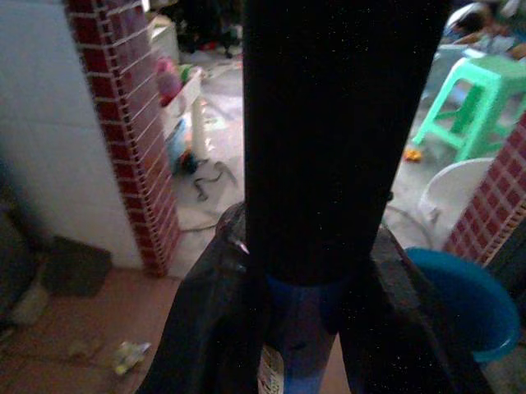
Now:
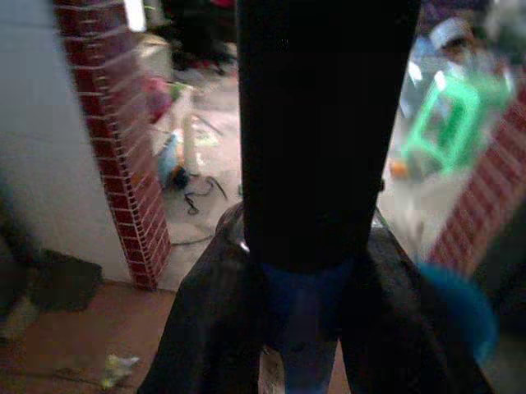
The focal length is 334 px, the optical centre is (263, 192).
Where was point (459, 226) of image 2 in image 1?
[477, 215]
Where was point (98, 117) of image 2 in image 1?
[108, 99]
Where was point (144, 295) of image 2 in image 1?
[154, 281]
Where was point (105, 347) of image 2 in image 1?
[117, 333]
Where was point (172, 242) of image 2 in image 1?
[181, 229]
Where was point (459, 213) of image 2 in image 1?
[477, 201]
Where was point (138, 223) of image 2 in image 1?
[149, 209]
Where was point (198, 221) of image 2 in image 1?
[208, 207]
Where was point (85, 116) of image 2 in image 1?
[95, 98]
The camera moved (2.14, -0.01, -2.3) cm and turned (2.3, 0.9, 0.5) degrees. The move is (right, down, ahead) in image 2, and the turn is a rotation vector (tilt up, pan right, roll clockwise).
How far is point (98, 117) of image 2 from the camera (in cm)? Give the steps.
Match in image 1: (108, 99)
Lens distortion: small
With the camera's turn undone = (108, 99) rotated by (-2.3, -0.9, -0.5) degrees = (102, 114)
Shift in x = 102 - 98 = 4 px, too small to triangulate
Depth by eye: about 67.6 cm
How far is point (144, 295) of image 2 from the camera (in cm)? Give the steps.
Match in image 1: (154, 281)
Lens distortion: small
With the camera's turn undone = (154, 281) rotated by (-2.3, -0.9, -0.5) degrees = (148, 297)
Shift in x = 148 - 144 = 4 px, too small to triangulate
Depth by eye: about 99.3 cm
